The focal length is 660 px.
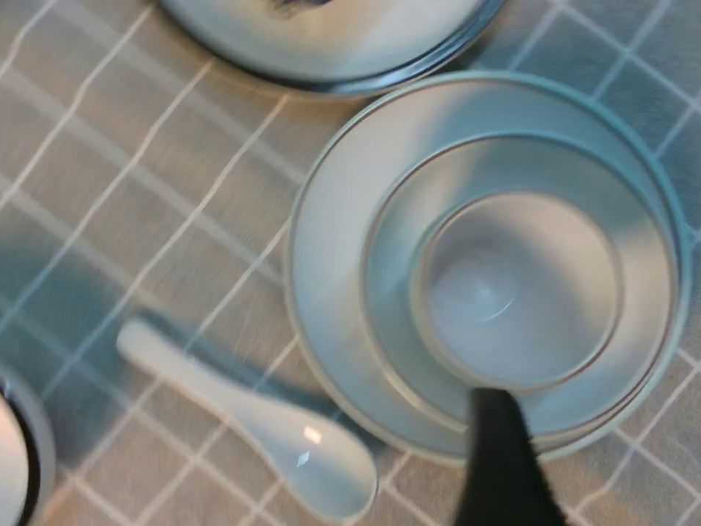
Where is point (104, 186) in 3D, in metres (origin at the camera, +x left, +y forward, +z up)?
(0.113, 0.310, 0.035)

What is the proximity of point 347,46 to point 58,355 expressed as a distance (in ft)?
0.636

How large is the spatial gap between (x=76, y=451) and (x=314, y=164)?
0.174 meters

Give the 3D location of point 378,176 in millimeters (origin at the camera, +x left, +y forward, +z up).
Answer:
(-13, 293, 38)

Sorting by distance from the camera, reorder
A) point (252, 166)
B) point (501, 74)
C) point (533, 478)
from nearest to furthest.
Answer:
point (533, 478) < point (501, 74) < point (252, 166)

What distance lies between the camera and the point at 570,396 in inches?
11.53

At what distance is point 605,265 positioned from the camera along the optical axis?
0.957ft

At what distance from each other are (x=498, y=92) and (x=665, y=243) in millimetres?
97

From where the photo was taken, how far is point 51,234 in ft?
1.023

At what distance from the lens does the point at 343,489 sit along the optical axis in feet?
0.988

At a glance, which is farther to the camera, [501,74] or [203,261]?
[203,261]

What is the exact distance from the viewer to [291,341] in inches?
12.08

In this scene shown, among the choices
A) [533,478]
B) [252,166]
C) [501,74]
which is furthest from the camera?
[252,166]

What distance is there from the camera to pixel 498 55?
29.9cm

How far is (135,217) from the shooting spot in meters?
0.309

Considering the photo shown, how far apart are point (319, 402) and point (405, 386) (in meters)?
0.042

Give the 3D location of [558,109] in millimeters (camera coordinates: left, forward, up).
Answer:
(-89, 283, 66)

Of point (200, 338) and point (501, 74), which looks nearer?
point (501, 74)

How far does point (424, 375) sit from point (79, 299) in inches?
6.44

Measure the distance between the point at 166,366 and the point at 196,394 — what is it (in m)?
0.019

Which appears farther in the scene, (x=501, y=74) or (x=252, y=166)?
(x=252, y=166)

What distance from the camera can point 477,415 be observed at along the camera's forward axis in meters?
0.106

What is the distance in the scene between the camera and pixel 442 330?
0.974 feet
